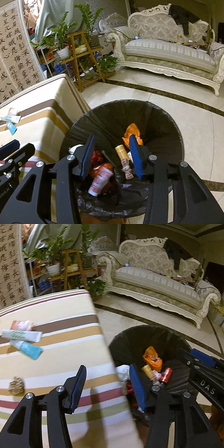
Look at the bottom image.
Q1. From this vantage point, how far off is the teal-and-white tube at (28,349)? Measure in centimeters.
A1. about 14.7 centimeters

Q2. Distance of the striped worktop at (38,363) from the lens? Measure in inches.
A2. about 5.4 inches

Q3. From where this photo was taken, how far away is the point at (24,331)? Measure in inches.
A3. about 6.3 inches

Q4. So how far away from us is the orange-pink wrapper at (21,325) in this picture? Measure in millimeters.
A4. about 168 millimeters

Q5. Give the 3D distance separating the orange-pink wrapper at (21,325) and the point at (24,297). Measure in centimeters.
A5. about 93.9 centimeters

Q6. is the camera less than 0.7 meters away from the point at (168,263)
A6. no

